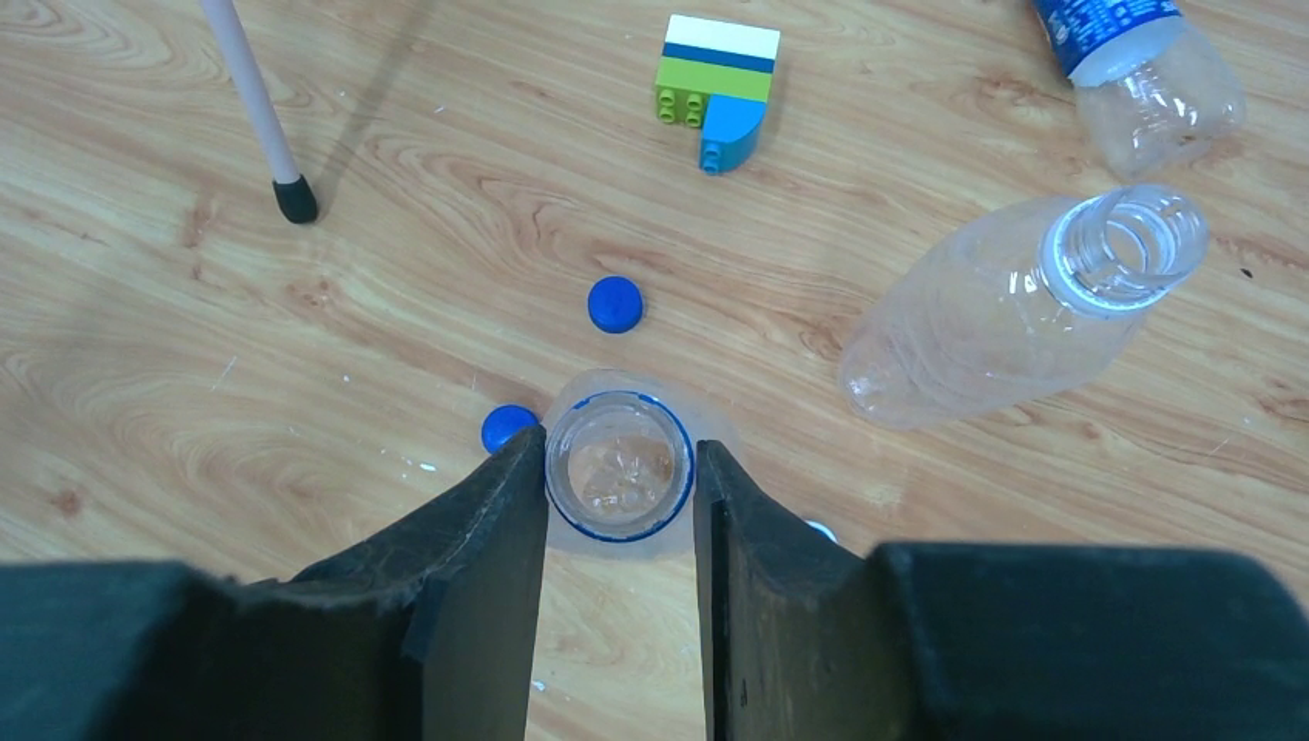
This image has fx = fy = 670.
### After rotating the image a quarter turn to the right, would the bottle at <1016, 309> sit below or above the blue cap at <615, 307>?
Below.

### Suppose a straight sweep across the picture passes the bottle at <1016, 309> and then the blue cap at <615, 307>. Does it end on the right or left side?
Left.

